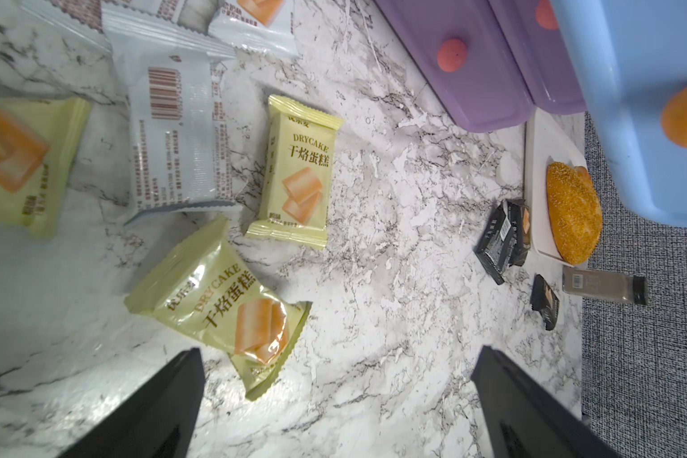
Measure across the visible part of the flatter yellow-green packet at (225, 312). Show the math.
Actual span ≈ 7.8 cm
Endpoints: (168, 254), (280, 367)
Span in the image = √((280 − 168)² + (367 − 254)²) = 159 px
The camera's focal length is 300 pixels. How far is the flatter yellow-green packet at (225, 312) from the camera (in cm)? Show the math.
Distance = focal length × actual span / span in the image = 300 × 7.8 / 159 = 14.7 cm
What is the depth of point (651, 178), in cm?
15.4
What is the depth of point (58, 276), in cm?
12.2
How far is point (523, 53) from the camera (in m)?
0.231
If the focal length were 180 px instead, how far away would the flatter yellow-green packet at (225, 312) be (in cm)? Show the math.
Distance = focal length × actual span / span in the image = 180 × 7.8 / 159 = 8.8 cm
